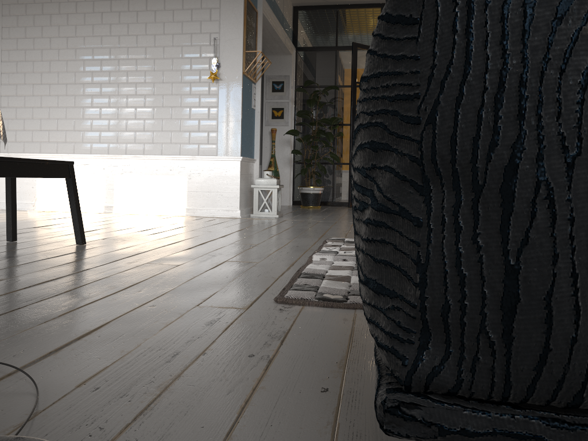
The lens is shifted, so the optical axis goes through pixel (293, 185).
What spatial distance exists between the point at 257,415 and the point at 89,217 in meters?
4.22

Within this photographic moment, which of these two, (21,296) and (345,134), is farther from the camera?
(345,134)

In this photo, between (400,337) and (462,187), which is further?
(400,337)

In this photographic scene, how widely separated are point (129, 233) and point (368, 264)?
315 centimetres

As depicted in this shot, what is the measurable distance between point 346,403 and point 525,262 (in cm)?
60

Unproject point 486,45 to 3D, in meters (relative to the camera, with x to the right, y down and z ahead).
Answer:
(0.15, -0.11, 0.38)

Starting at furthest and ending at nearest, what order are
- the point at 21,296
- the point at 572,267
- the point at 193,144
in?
1. the point at 193,144
2. the point at 21,296
3. the point at 572,267

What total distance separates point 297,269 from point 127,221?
249 centimetres

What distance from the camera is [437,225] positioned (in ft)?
1.35

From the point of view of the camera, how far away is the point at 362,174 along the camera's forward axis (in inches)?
20.2

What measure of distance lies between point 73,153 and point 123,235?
2.33 m

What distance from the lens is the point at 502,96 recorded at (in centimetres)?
38

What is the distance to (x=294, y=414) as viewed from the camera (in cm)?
83

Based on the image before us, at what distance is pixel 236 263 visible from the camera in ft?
7.53

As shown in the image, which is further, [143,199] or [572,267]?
[143,199]

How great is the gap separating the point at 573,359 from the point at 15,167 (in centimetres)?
245

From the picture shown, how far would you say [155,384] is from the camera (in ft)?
3.10

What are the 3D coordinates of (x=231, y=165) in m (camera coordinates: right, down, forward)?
(-0.61, -0.20, 4.96)

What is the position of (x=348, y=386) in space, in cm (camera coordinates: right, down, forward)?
(10, 37, 95)

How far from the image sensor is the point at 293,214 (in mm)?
5600

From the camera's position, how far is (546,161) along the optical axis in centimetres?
37

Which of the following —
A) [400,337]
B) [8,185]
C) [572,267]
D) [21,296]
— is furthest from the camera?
[8,185]

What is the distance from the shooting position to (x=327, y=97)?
7.59m
